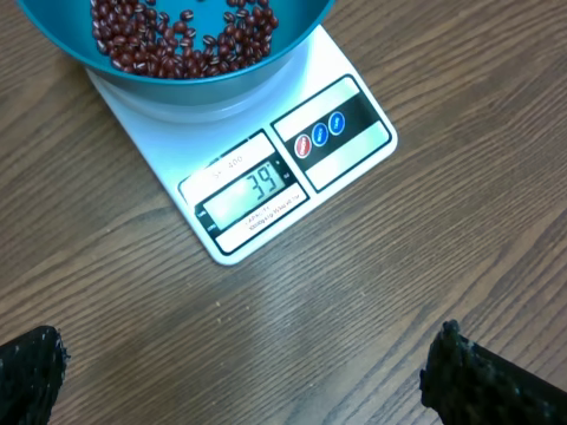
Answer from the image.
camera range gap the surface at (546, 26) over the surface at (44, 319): 9 cm
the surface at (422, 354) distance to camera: 26 cm
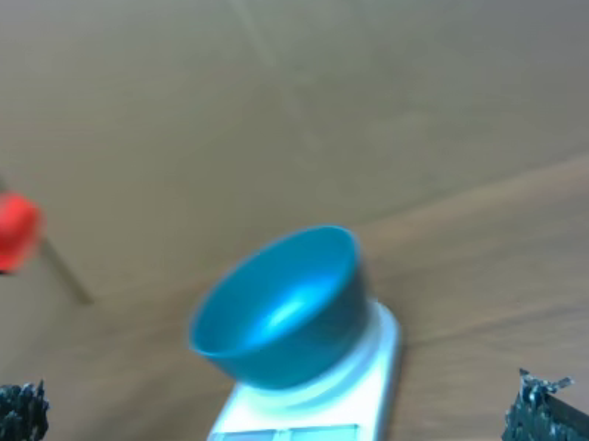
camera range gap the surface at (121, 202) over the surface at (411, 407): 49 cm
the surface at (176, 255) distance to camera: 87 cm
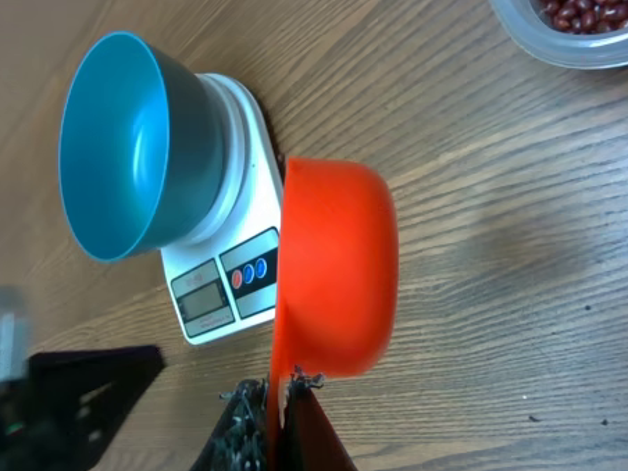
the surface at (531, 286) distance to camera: 24 cm
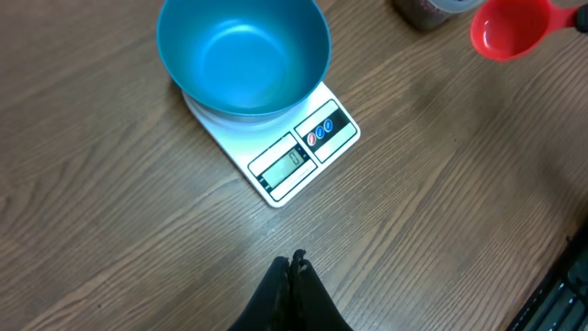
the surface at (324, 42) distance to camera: 31 cm
